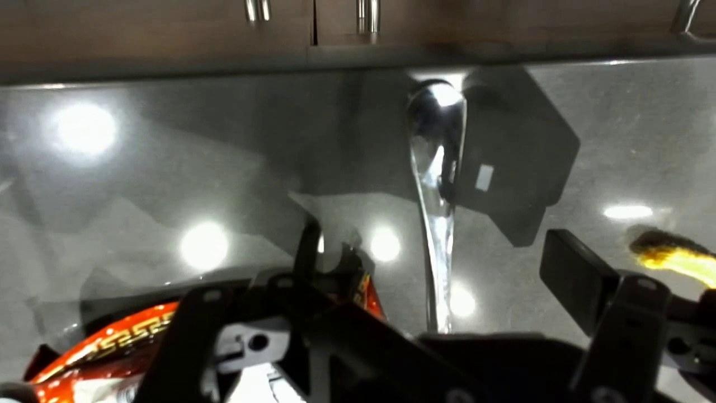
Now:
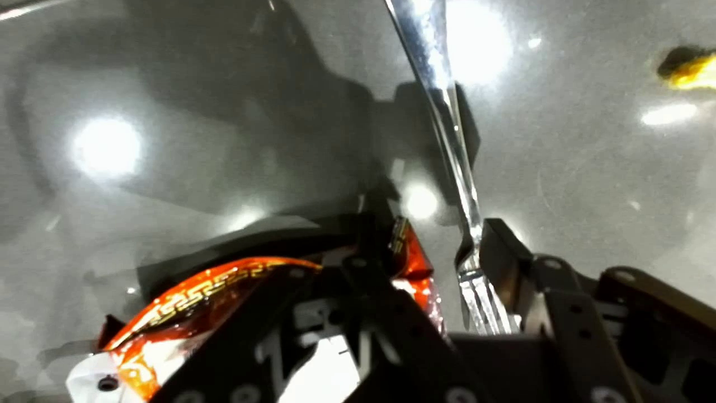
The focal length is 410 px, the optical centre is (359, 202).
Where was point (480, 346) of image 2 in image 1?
on the gripper
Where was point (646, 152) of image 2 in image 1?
hidden
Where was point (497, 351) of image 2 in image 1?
on the gripper
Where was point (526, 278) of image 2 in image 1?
on the gripper
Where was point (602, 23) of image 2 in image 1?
[591, 196]
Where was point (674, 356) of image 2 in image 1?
on the gripper
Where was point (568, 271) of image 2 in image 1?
on the gripper
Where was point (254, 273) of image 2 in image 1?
hidden
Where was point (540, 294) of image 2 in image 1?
on the gripper
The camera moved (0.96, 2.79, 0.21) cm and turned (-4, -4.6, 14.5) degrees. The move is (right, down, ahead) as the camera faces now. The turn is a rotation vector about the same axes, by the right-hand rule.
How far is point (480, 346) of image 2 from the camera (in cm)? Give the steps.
Same point in image 1: it moves with the camera, so can't triangulate
Depth ~ 9.3 cm
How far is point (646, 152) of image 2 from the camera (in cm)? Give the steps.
Same point in image 1: hidden, so can't triangulate
Depth ~ 18.3 cm
